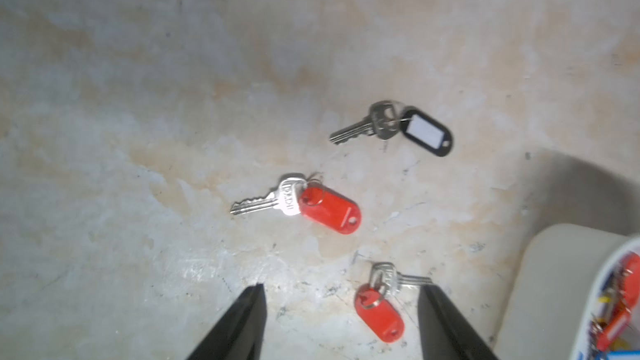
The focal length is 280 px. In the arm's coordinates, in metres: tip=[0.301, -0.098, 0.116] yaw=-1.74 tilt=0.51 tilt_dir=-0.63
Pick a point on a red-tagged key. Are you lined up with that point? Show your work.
Red-tagged key: at (374, 308)
Going straight down, the gripper lands at: (316, 216)
Gap right in the image ≈ 0.043 m
Gap up in the image ≈ -0.068 m
Image right, in the arm's axes = (cos(yaw), sin(yaw)) = (cos(-1.74), sin(-1.74)) = (-0.168, -0.986)
Image up, in the arm's axes = (-sin(yaw), cos(yaw)) = (0.986, -0.168)
Move = gap right × image right + gap up × image up = 0.043 × (-0.168, -0.986) + (-0.068) × (0.986, -0.168) = (-0.074, -0.031) m
Goal = tip + move = (0.301, -0.098) + (-0.074, -0.031) = (0.227, -0.129) m
Length of the move = √((-0.074)² + (-0.031)²) = 0.080 m
Lined up (within 0.02 m)? 0.080 ≥ 0.02, so no
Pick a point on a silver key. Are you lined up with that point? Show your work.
Silver key: at (284, 198)
Going straight down, the gripper lands at: (316, 216)
Gap right in the image ≈ -0.022 m
Gap up in the image ≈ 0.012 m
Image right, in the arm's axes = (cos(yaw), sin(yaw)) = (cos(-1.74), sin(-1.74)) = (-0.168, -0.986)
Image up, in the arm's axes = (-sin(yaw), cos(yaw)) = (0.986, -0.168)
Move = gap right × image right + gap up × image up = -0.022 × (-0.168, -0.986) + 0.012 × (0.986, -0.168) = (0.016, 0.020) m
Goal = tip + move = (0.301, -0.098) + (0.016, 0.020) = (0.317, -0.078) m
Length of the move = √(0.016² + 0.020²) = 0.026 m
Lined up (within 0.02 m)? 0.026 ≥ 0.02, so no
